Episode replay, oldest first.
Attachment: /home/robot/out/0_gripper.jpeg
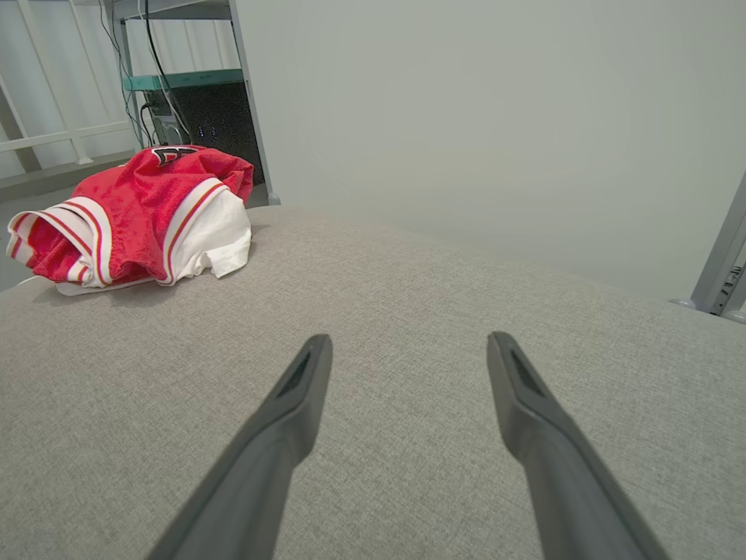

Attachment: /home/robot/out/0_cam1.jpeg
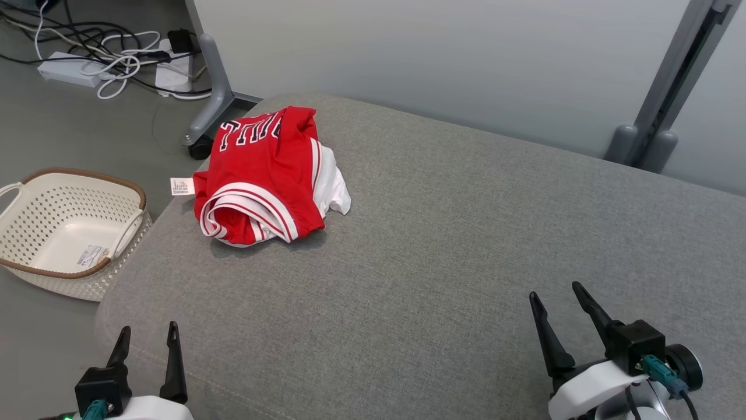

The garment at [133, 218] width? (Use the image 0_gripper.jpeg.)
10.9 cm
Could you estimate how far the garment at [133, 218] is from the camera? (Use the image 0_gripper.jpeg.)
31.6 cm
